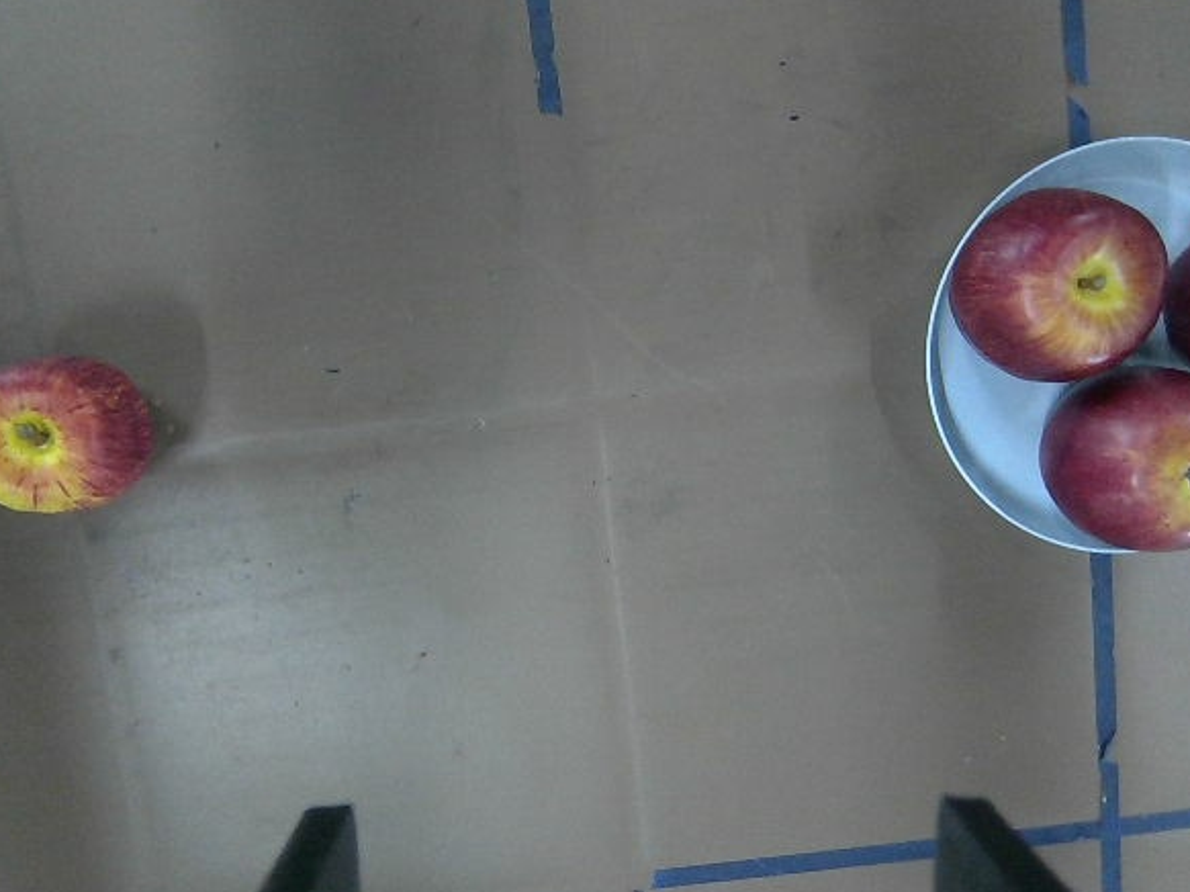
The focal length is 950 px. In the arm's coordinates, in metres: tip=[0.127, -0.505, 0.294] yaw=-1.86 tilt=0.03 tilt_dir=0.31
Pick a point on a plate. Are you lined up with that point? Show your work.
Plate: at (990, 414)
Where the gripper would land: (607, 558)
Error right in the picture ≈ 0.179 m
Error up in the picture ≈ 0.065 m
Picture right, in the arm's axes = (cos(yaw), sin(yaw)) = (cos(-1.86), sin(-1.86)) = (-0.285, -0.958)
Picture up, in the arm's axes = (-sin(yaw), cos(yaw)) = (0.958, -0.285)
Move = error right × picture right + error up × picture up = 0.179 × (-0.285, -0.958) + 0.065 × (0.958, -0.285) = (0.011, -0.190) m
Goal = tip + move = (0.127, -0.505) + (0.011, -0.190) = (0.138, -0.695) m
Distance to move = √(0.011² + (-0.190)²) = 0.190 m
Lined up (within 0.02 m)? 0.190 ≥ 0.02, so no
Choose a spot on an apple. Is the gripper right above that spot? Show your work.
Apple: at (1060, 277)
Where the gripper would land: (607, 558)
Error right in the picture ≈ 0.176 m
Error up in the picture ≈ 0.118 m
Picture right, in the arm's axes = (cos(yaw), sin(yaw)) = (cos(-1.86), sin(-1.86)) = (-0.285, -0.958)
Picture up, in the arm's axes = (-sin(yaw), cos(yaw)) = (0.958, -0.285)
Move = error right × picture right + error up × picture up = 0.176 × (-0.285, -0.958) + 0.118 × (0.958, -0.285) = (0.063, -0.202) m
Goal = tip + move = (0.127, -0.505) + (0.063, -0.202) = (0.190, -0.707) m
Distance to move = √(0.063² + (-0.202)²) = 0.212 m
Lined up (within 0.02 m)? 0.212 ≥ 0.02, so no
